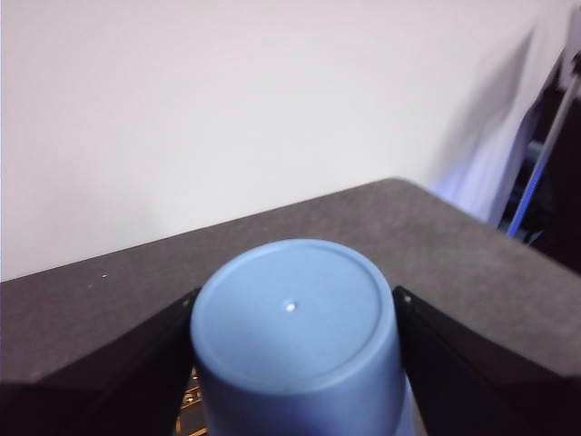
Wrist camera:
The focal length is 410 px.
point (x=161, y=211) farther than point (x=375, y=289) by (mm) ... 643
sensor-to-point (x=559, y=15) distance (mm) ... 1128
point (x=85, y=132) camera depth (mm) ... 607
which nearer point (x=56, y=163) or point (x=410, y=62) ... point (x=56, y=163)
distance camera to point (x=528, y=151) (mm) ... 1486
